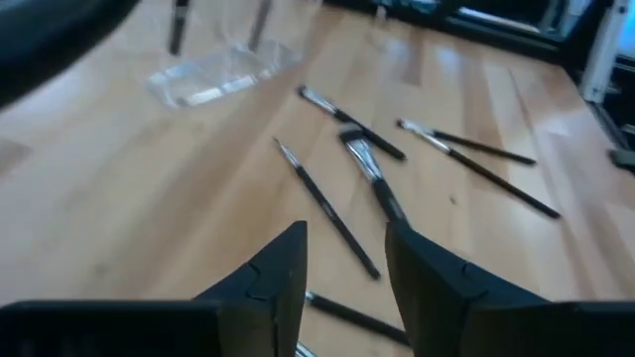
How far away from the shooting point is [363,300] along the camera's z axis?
0.637 feet

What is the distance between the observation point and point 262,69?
358 millimetres

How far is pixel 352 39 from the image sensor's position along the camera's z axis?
460mm

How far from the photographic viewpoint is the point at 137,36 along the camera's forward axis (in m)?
0.37

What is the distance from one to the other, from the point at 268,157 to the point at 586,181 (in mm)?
310

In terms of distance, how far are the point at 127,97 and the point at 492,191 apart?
33.4 centimetres

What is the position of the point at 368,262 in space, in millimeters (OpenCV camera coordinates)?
(31, 52, 208)

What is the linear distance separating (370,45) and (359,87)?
0.422 feet

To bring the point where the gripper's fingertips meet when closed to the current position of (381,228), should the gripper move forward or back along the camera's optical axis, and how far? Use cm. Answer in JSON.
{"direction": "forward", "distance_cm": 12.2}

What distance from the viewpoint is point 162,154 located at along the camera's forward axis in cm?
24.6

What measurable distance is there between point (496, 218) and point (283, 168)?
0.579ft

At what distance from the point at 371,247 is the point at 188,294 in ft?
0.39

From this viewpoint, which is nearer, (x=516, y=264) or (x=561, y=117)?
(x=516, y=264)

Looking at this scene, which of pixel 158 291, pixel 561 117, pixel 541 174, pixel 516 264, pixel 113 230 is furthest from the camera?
pixel 561 117

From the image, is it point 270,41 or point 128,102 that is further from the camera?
point 270,41

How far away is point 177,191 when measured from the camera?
0.23 m

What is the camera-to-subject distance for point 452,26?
0.54 meters

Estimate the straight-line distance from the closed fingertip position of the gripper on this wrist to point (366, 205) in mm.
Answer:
137

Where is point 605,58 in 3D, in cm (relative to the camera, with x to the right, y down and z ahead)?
(40.7, -17.7, 45.3)

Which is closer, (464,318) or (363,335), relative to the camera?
(464,318)

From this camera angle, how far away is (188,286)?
0.19m

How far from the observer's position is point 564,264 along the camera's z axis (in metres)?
0.24

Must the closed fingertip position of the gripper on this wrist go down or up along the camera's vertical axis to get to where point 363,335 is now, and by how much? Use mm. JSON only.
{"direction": "down", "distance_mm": 70}

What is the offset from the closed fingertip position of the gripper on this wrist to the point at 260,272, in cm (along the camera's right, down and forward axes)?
(-2.3, 0.0, -4.1)

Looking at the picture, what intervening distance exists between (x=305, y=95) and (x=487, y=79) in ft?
0.91

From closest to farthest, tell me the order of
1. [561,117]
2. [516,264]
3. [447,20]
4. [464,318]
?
[464,318], [516,264], [561,117], [447,20]

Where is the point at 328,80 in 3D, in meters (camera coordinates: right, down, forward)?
(0.010, -0.116, 0.366)
